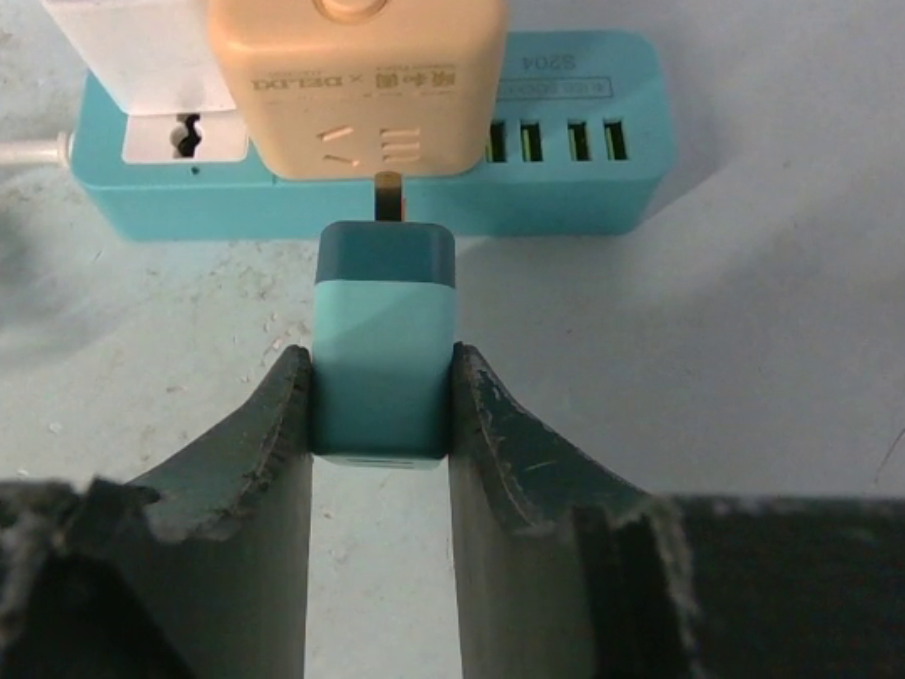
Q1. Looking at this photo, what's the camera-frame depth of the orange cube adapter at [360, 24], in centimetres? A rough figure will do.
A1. 13 centimetres.

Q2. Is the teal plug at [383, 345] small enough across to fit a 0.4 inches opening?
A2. No.

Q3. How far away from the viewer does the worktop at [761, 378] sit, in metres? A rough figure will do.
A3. 0.19 metres.

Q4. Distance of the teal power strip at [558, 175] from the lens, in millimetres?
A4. 184 millimetres.

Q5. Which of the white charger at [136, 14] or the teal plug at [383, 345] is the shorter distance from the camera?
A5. The teal plug.

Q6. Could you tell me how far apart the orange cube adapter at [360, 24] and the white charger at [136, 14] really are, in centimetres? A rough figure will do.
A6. 6 centimetres.

